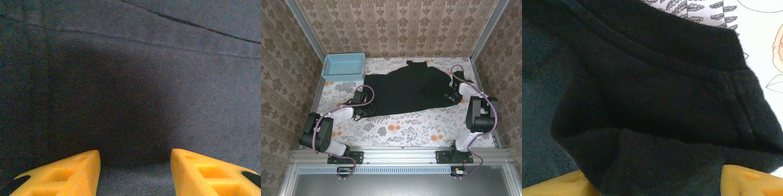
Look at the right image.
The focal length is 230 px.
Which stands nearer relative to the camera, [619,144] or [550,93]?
[619,144]

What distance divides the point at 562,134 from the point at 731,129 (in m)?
0.08

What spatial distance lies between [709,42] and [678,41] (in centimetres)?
1.5

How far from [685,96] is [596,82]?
1.81 inches

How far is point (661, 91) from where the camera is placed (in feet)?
0.37

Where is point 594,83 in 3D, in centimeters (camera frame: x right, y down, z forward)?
(-3.0, -0.7, 11.7)

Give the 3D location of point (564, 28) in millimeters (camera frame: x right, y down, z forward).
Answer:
(-45, -36, 116)

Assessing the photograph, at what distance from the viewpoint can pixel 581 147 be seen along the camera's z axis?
0.276 feet

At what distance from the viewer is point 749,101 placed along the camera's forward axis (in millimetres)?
109

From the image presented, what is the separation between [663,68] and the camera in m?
0.11

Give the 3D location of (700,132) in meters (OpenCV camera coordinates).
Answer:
(0.024, 0.017, 0.111)

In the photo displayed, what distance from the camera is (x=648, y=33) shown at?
0.363 ft

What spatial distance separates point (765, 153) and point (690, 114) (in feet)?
0.13

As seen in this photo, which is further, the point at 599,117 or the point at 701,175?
the point at 599,117

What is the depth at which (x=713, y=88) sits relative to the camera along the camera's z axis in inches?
4.33

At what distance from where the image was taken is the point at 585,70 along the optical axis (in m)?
0.12

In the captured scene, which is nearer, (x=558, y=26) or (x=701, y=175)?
(x=701, y=175)

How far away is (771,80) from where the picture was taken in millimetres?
111

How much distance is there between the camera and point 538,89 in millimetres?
122

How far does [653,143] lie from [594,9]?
7.1 cm
